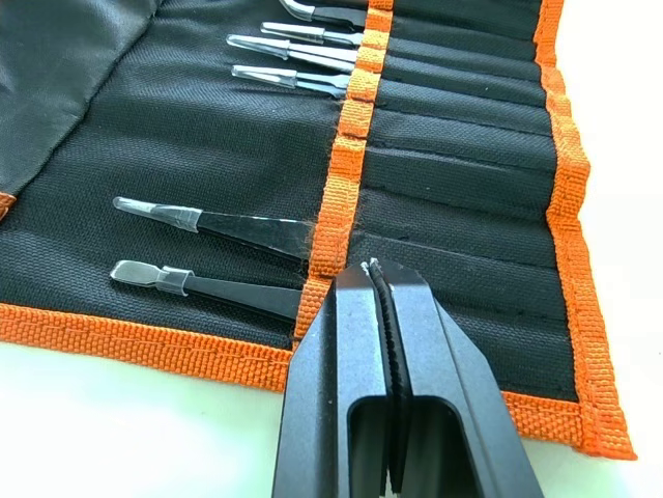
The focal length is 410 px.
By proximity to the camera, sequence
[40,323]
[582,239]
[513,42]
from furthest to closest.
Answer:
[513,42], [582,239], [40,323]

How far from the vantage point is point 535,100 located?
142 mm

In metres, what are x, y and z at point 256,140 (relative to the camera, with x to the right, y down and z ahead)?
(-0.023, -0.032, 0.125)

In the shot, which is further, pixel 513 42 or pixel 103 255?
pixel 513 42

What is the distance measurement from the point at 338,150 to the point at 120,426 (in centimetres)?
9.1

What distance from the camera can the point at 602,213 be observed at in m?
0.122

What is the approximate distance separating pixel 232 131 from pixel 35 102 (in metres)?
0.064

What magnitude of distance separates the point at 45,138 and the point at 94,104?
0.063ft

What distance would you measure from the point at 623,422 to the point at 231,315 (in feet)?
0.307

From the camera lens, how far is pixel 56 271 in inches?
4.04

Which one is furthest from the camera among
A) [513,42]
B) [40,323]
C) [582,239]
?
[513,42]

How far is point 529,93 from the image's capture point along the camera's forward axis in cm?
14.3

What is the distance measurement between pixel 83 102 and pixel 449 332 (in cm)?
13.3

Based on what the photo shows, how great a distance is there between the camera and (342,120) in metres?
0.129

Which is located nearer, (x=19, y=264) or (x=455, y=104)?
(x=19, y=264)

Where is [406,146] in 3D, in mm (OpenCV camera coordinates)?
(23, -30, 125)

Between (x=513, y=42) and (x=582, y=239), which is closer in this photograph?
(x=582, y=239)

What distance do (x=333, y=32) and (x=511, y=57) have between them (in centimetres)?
7.0

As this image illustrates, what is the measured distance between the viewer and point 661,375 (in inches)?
3.84

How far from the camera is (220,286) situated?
98 millimetres

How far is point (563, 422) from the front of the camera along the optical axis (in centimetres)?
9.0

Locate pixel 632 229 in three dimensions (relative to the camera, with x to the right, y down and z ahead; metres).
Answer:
(0.090, -0.005, 0.120)

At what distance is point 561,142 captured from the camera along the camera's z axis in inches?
5.00
